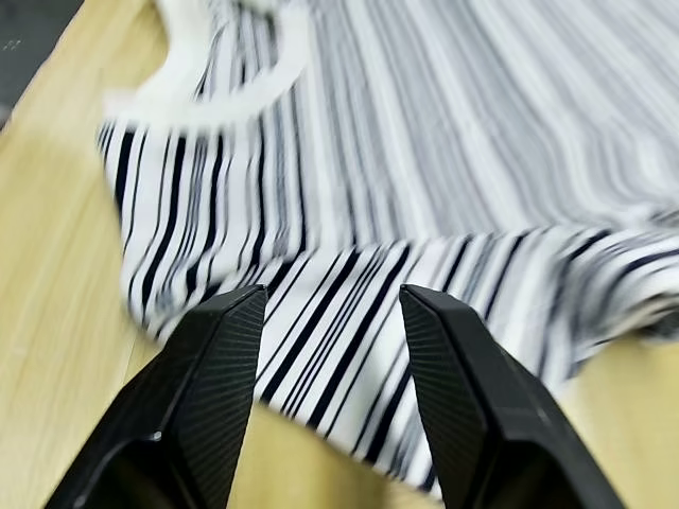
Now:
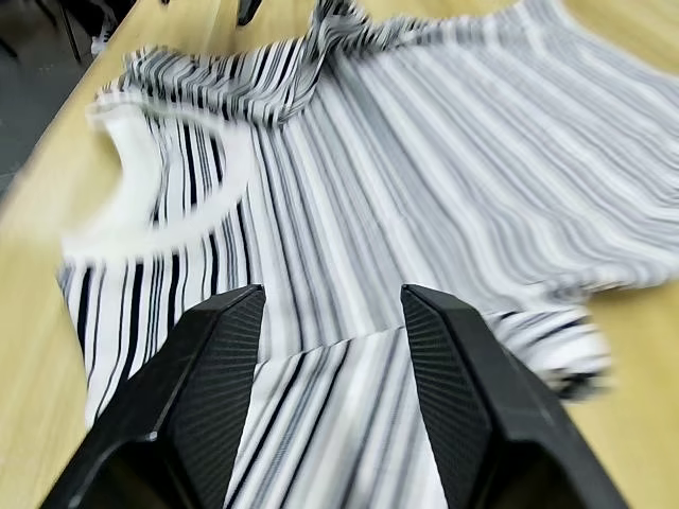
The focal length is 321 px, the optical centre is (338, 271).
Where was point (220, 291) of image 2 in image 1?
[267, 177]
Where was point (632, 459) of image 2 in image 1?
out of view
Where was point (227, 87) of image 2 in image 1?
out of view
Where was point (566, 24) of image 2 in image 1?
out of view
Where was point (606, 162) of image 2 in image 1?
out of view
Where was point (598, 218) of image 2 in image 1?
out of view
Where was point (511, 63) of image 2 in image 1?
out of view
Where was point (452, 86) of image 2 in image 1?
out of view
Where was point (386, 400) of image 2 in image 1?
hidden
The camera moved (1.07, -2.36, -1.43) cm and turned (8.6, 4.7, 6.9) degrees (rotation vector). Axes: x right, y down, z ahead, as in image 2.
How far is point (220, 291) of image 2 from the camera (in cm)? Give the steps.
Match in image 1: (267, 177)
Lens distortion: small
Corrected for the turn = (267, 177) rotated by (-8.6, -4.7, -6.9) degrees = (233, 236)
Disparity in y = 236 - 291 = -55 px
Pixels from centre = 236 - 271 = -35 px
Depth = (focal length × move down - pixels from centre × move ahead) / disparity = (321 × (-2.36) - (-35) × (-1.43)) / (-55) = (-757.56 - 50.05) / (-55) = -807.61 / (-55) = 14.7 cm
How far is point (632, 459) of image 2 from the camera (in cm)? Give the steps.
Match in image 1: out of view, so can't triangulate
Depth ≈ 11.3 cm
